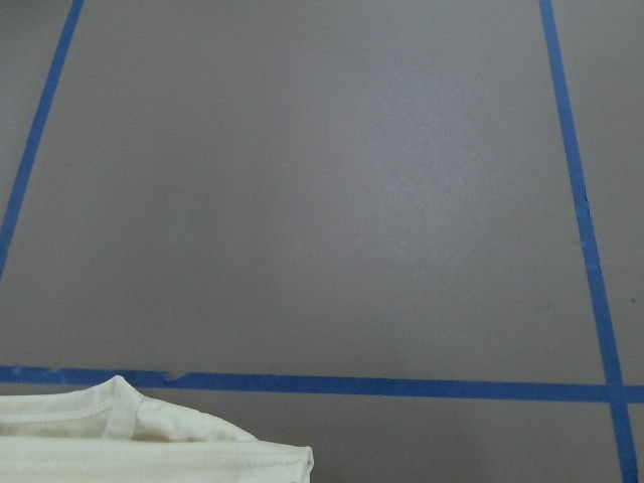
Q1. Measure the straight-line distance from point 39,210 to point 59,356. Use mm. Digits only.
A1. 107

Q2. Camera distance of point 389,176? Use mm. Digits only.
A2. 330

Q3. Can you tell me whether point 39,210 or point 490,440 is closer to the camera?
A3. point 490,440

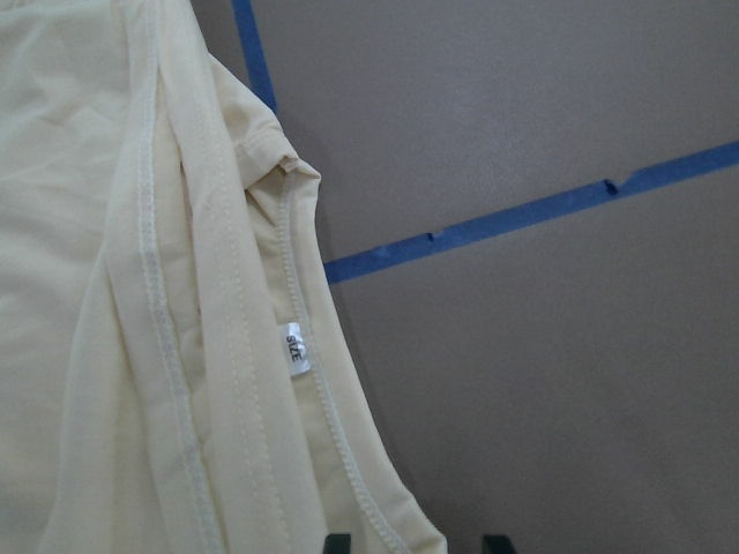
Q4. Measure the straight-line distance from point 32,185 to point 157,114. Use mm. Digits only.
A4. 70

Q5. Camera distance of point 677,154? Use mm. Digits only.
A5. 217

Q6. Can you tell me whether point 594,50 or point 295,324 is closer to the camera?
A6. point 295,324

